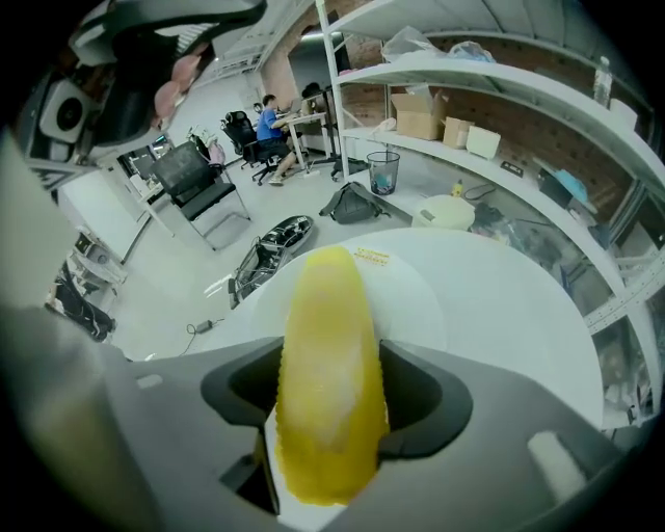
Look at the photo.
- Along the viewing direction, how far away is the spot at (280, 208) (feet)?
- Roughly 4.9 ft.
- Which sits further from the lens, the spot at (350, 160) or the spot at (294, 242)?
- The spot at (350, 160).
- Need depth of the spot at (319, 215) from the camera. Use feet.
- Roughly 4.2 ft.
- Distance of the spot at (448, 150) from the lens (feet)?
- Roughly 1.8 ft.
